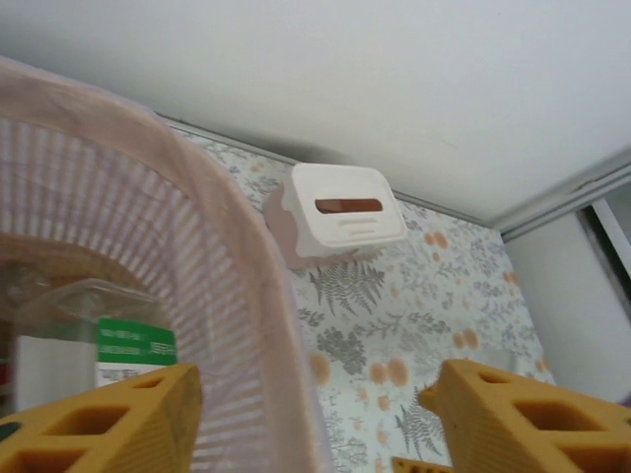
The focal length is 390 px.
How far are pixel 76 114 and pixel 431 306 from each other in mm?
642

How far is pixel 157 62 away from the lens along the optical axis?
497 millimetres

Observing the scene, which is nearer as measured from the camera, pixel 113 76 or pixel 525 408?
pixel 525 408

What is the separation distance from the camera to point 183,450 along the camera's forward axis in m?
0.084

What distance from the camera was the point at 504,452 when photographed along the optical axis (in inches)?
2.47

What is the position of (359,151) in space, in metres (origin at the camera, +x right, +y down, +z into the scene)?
(0.087, -0.155, 0.706)

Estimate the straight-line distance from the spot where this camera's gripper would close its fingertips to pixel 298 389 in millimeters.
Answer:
45

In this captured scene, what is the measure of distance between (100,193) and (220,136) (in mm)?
420

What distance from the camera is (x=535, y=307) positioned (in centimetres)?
98.1

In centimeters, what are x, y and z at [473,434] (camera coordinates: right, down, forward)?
(3.1, 3.8, 7.4)

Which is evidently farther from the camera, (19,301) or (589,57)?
(589,57)

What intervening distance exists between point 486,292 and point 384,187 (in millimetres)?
381

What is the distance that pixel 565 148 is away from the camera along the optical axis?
31.20 inches

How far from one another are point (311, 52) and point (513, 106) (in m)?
0.377

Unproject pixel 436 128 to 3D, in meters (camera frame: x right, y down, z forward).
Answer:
(0.220, -0.190, 0.681)

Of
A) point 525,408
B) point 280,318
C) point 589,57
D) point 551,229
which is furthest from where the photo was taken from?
point 551,229

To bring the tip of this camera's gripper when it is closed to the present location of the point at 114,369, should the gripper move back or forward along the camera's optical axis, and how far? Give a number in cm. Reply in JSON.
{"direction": "forward", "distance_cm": 5.8}

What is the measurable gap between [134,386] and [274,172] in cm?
54.6

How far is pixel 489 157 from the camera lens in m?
0.781

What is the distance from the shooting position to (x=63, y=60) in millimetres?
478

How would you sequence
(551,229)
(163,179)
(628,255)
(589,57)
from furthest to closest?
1. (551,229)
2. (628,255)
3. (589,57)
4. (163,179)

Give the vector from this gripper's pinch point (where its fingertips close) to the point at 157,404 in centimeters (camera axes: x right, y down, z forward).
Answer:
(-3.0, -0.4, -2.2)

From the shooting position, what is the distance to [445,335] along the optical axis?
671 mm

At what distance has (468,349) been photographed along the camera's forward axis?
27.28 inches

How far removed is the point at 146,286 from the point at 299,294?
327mm

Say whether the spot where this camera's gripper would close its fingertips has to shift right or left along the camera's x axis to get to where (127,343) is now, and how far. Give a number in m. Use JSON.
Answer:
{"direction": "left", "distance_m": 0.079}

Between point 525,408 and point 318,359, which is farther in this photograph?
point 318,359
